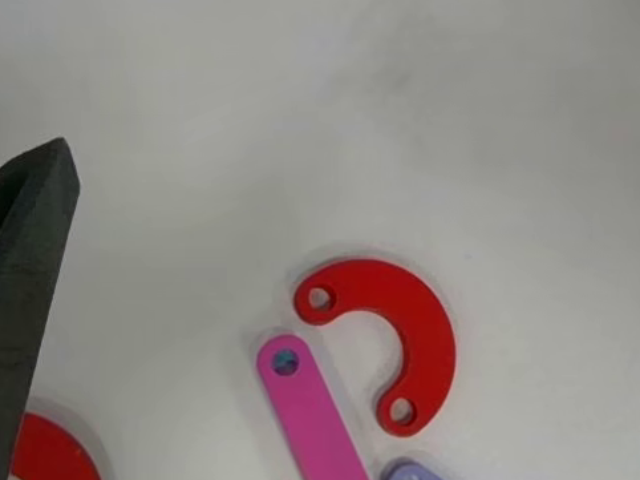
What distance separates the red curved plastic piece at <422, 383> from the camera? 0.312 metres
